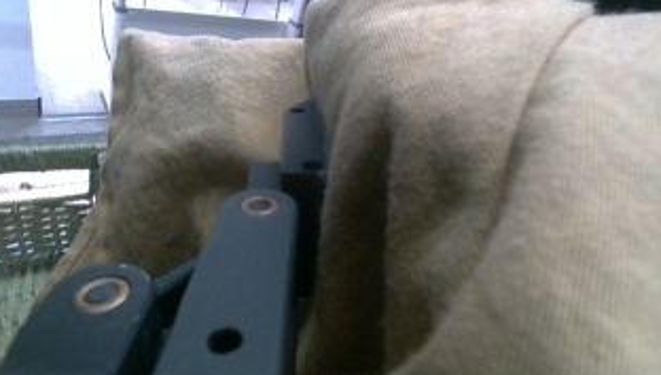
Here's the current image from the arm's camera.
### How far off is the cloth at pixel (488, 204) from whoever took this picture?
2.3 in

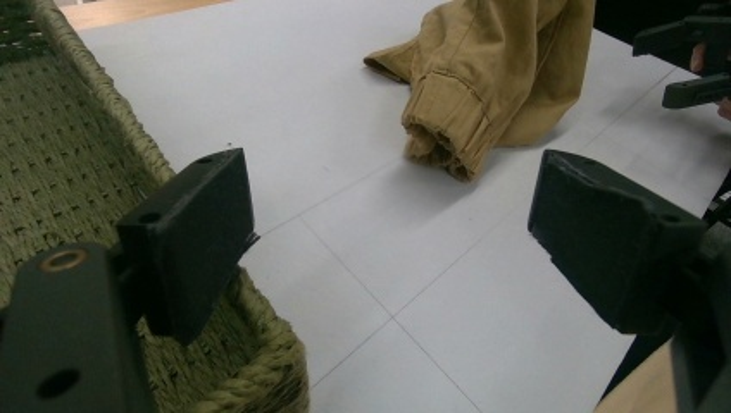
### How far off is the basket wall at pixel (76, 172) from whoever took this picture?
9.6 in

